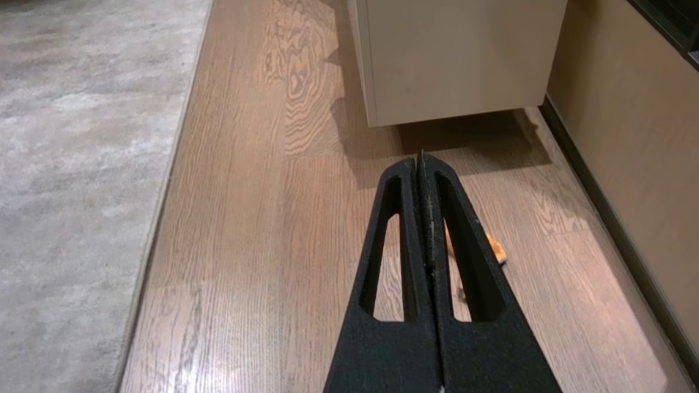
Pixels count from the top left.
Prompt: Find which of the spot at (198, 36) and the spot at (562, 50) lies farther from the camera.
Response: The spot at (198, 36)

